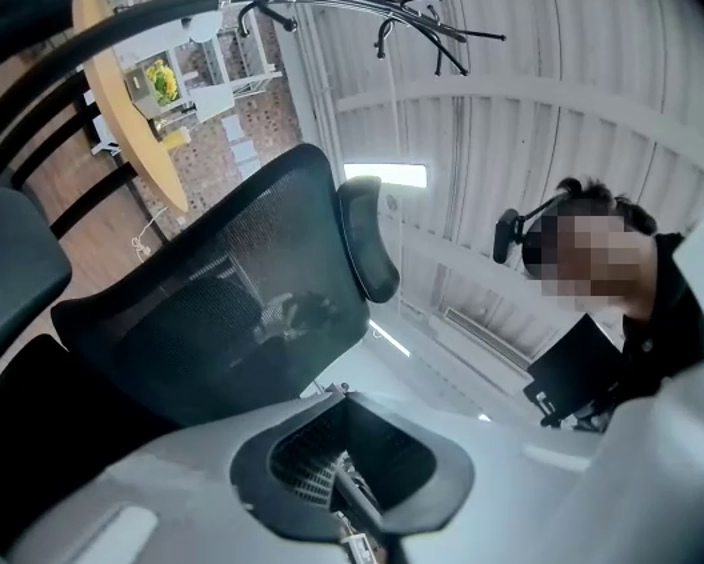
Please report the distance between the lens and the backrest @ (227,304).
Roughly 0.27 metres.
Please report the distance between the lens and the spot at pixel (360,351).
Roughly 4.08 metres.
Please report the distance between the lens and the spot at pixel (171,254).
Roughly 0.20 metres.
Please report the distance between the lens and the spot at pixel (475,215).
Roughly 1.75 metres.
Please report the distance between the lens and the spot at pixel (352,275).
Roughly 0.51 metres.
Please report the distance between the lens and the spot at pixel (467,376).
Roughly 2.63 metres.
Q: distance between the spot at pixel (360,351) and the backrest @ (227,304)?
Around 4.08 metres, point to point.
